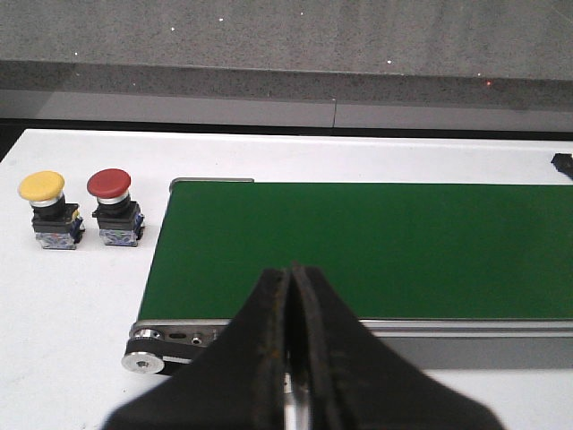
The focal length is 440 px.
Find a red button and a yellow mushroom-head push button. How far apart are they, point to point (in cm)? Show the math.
Red button: at (110, 183), depth ≈ 40.5 cm
Yellow mushroom-head push button: at (56, 219), depth ≈ 41.7 cm
Gap across the image ≈ 6.5 cm
Depth gap = 41.7 - 40.5 = 1.2 cm
Straight-line distance = √(gap across the image² + depth gap²) = √(6.5² + 1.2²) = 6.6 cm
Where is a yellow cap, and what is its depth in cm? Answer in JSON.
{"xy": [42, 185], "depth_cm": 39.9}
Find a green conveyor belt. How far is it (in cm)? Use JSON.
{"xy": [405, 250], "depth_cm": 36.7}
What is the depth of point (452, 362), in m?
0.361
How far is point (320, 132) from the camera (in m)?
0.612
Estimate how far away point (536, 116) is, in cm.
59.4
